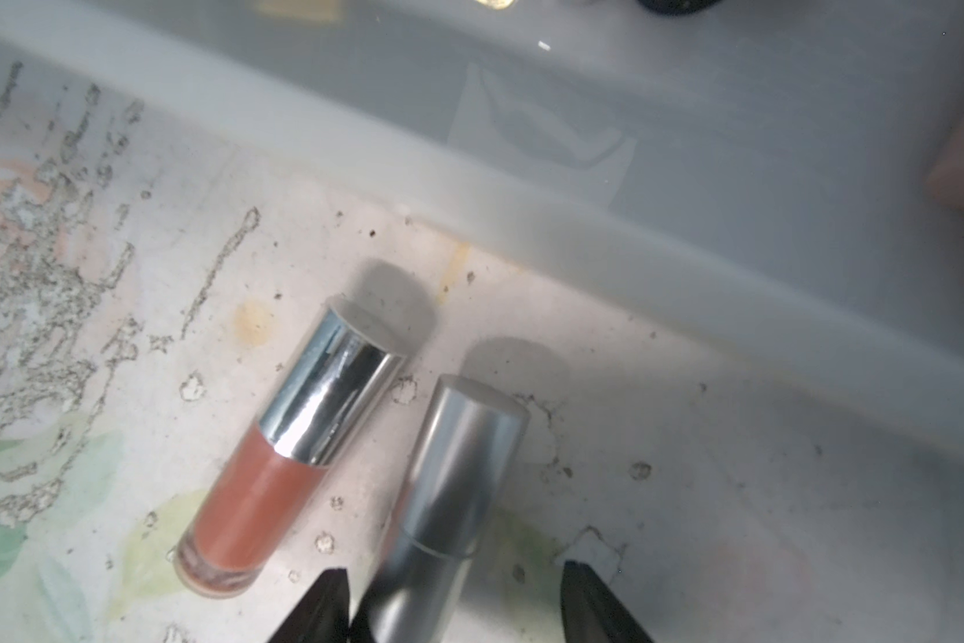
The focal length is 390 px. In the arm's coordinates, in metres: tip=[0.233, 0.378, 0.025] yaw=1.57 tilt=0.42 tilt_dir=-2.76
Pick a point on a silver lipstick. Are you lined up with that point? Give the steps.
Silver lipstick: pixel (449, 470)
Going straight down, the gripper lands at: (448, 582)
Gap right in the image ≈ 0.001 m
Gap up in the image ≈ 0.029 m
Image right, in the arm's axes = (cos(yaw), sin(yaw)) = (cos(1.57), sin(1.57)) = (0.001, 1.000)
Image up, in the arm's axes = (-sin(yaw), cos(yaw)) = (-1.000, 0.001)
Move = gap right × image right + gap up × image up = 0.001 × (0.001, 1.000) + 0.029 × (-1.000, 0.001) = (-0.029, 0.001) m
Goal = tip + move = (0.233, 0.378) + (-0.029, 0.001) = (0.204, 0.379) m
Distance to move = √((-0.029)² + 0.001²) = 0.029 m
Lined up (within 0.02 m)? 0.029 ≥ 0.02, so no
